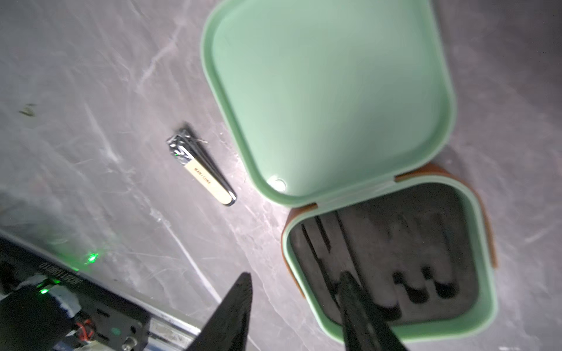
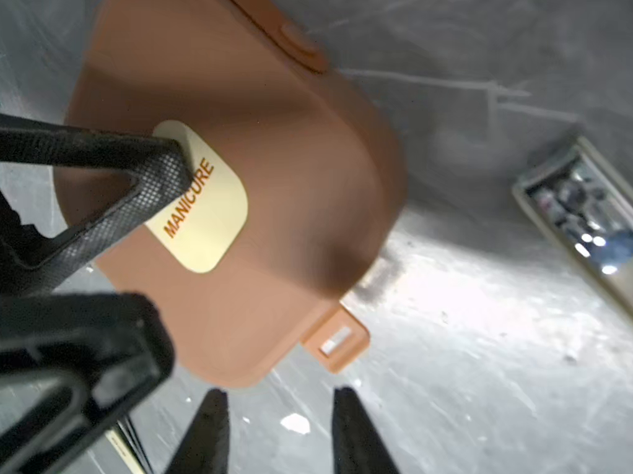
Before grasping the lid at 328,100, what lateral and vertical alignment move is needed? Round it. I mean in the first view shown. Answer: Shift it 1 inch to the right and 3 inches up.
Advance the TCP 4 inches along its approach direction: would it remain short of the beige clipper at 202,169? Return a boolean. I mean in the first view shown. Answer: false
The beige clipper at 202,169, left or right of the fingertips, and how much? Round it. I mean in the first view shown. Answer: Estimate: 2 inches to the left.
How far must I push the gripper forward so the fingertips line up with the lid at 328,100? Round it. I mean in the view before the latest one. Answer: Roughly 2 inches.
